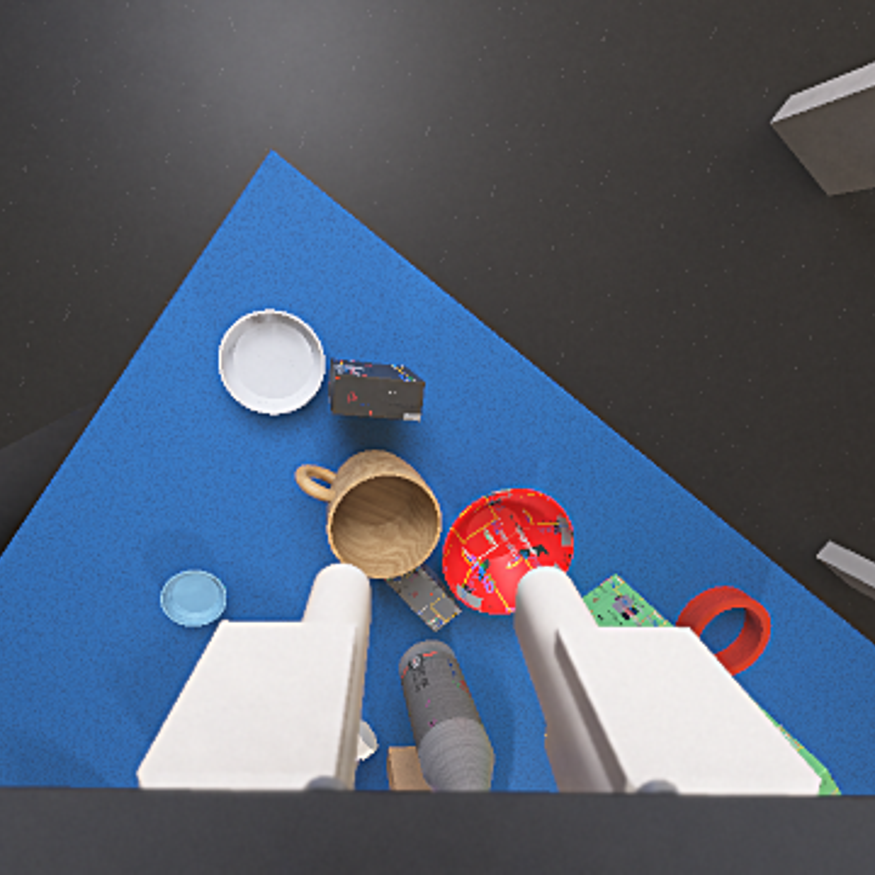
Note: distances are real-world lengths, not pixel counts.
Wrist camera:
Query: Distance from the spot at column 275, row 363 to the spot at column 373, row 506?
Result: 0.149 meters
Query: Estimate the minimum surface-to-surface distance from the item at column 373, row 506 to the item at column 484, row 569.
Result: 0.022 meters
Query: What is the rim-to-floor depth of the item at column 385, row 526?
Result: 0.075 meters
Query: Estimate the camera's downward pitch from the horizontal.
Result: 70 degrees
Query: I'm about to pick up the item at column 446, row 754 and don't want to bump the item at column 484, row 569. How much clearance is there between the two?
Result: 0.064 meters
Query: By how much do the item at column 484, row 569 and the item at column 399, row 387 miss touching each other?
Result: 0.097 meters
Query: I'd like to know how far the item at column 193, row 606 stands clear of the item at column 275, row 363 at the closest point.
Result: 0.149 meters
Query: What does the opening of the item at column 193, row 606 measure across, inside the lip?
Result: 0.050 meters
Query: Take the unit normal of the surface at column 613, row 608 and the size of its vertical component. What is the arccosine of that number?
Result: 90 degrees
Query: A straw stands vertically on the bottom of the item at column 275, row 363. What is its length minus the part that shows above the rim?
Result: 0.015 meters
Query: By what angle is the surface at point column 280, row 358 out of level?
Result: 0 degrees
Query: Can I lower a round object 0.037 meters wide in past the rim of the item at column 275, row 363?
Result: Yes
